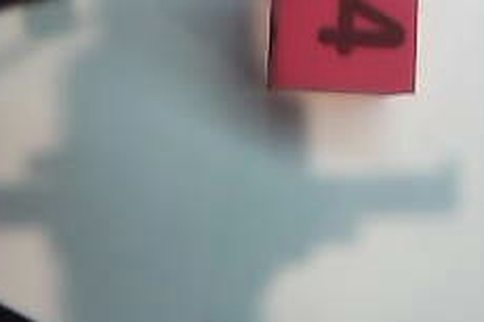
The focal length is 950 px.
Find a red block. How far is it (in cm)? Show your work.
Location: (346, 11)
Endpoints: (272, 21), (415, 27)
Size in the image = sqrt((415 - 272)^2 + (27 - 21)^2) = 143 px
True size ≈ 5.2 cm
Depth = focal length * true size / size in the image = 950 * 5.2 / 143 = 34.5 cm
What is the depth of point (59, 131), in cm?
37.4
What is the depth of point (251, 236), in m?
0.38
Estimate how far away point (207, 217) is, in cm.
37.9
